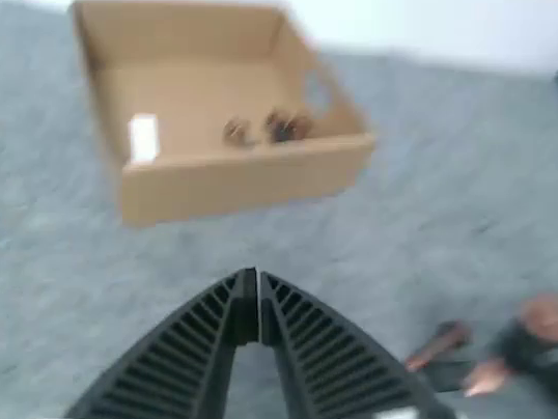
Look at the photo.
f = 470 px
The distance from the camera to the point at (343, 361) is 9.5 centimetres.
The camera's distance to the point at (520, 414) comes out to 30.6 centimetres.
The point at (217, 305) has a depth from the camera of 11.7 centimetres.
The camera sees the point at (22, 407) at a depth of 21.3 centimetres.
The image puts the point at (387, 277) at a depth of 30.8 centimetres.
